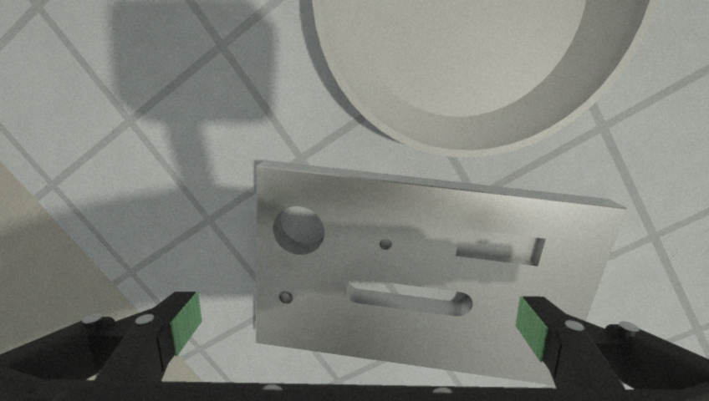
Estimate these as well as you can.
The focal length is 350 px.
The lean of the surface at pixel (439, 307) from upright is 0°.
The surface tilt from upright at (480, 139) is 28°.
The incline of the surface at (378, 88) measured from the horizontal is 54°.
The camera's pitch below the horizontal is 71°.
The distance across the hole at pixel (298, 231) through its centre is 1 inch.
